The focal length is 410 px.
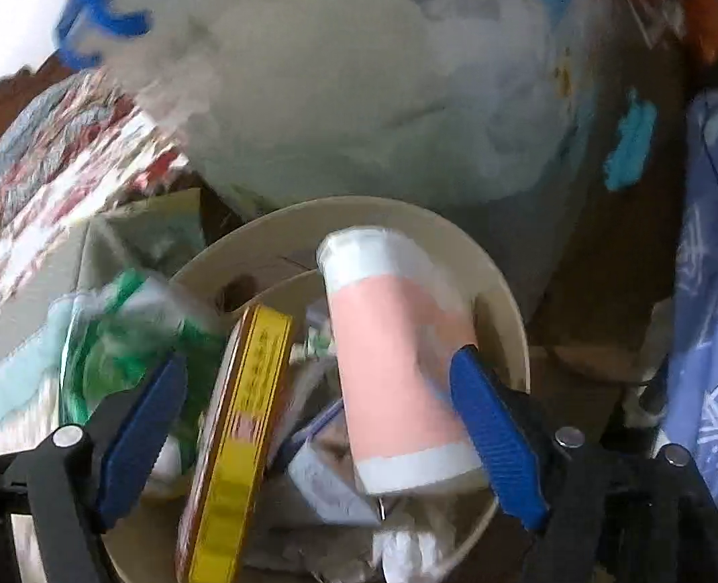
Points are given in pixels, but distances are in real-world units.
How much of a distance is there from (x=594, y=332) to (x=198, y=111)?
379 millimetres

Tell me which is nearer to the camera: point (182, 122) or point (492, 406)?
point (492, 406)

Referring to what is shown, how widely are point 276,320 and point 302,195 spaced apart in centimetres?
13.9

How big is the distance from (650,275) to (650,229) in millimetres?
56

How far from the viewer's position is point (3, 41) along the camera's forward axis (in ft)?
4.257

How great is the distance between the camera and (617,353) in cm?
30.9

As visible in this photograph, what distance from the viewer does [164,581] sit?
0.128 metres

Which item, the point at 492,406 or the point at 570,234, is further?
the point at 570,234

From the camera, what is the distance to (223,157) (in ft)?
1.074

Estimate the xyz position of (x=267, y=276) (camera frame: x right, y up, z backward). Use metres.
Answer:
(-0.057, 0.009, -0.254)

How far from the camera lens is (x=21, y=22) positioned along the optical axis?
1.327 m

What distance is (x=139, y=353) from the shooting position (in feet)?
0.533

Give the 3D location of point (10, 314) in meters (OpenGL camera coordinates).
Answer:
(-0.388, -0.038, -0.344)

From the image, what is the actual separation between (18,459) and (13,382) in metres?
0.282

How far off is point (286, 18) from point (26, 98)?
7.840ft

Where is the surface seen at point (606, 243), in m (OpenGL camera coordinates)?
(0.254, 0.042, -0.366)

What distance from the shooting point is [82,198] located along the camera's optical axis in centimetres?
72.5

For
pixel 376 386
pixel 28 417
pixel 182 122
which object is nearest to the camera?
pixel 376 386

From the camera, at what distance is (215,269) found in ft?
0.792

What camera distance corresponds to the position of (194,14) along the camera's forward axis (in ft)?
0.549

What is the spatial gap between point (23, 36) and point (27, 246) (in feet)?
5.863

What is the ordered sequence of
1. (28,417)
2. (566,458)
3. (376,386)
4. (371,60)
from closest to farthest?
(566,458) → (376,386) → (371,60) → (28,417)

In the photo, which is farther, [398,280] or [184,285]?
[184,285]
